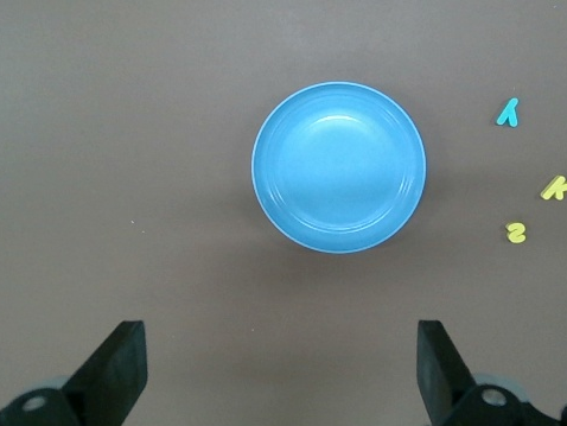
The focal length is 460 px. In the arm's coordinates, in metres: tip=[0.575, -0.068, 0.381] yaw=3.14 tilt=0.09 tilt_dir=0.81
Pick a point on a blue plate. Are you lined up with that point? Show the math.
Blue plate: pixel (338, 152)
Going straight down, the gripper lands at: (324, 159)
Gap right in the picture ≈ 0.017 m
Gap up in the picture ≈ 0.008 m
Picture right, in the arm's axes = (cos(yaw), sin(yaw)) = (cos(3.14), sin(3.14)) = (-1.000, 0.002)
Picture up, in the arm's axes = (-sin(yaw), cos(yaw)) = (-0.002, -1.000)
Move = gap right × picture right + gap up × picture up = 0.017 × (-1.000, 0.002) + 0.008 × (-0.002, -1.000) = (-0.017, -0.008) m
Target = tip + move = (0.575, -0.068) + (-0.017, -0.008) = (0.558, -0.076) m
Distance to move = √((-0.017)² + (-0.008)²) = 0.019 m
Lined up (within 0.02 m)? 0.019 < 0.02, so yes
